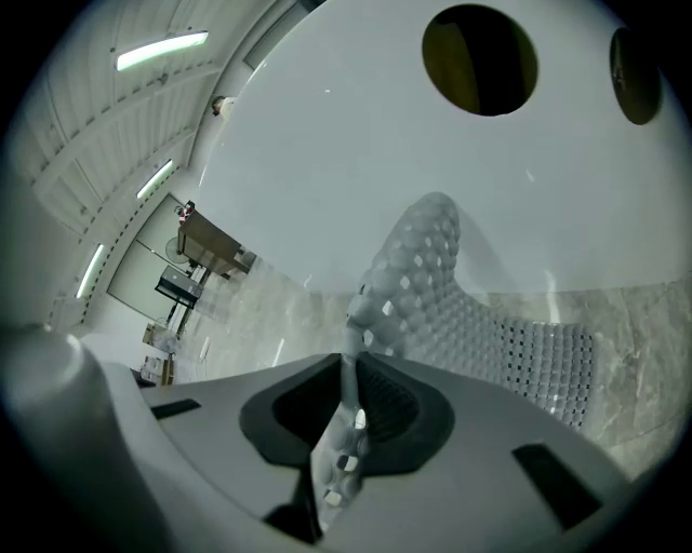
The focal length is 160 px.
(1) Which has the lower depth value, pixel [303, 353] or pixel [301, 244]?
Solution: pixel [301, 244]
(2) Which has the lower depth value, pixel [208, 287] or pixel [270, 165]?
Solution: pixel [270, 165]
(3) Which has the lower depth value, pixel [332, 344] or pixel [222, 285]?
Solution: pixel [332, 344]
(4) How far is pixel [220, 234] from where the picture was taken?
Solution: around 1229 mm
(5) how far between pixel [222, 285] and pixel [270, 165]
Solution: around 2412 mm
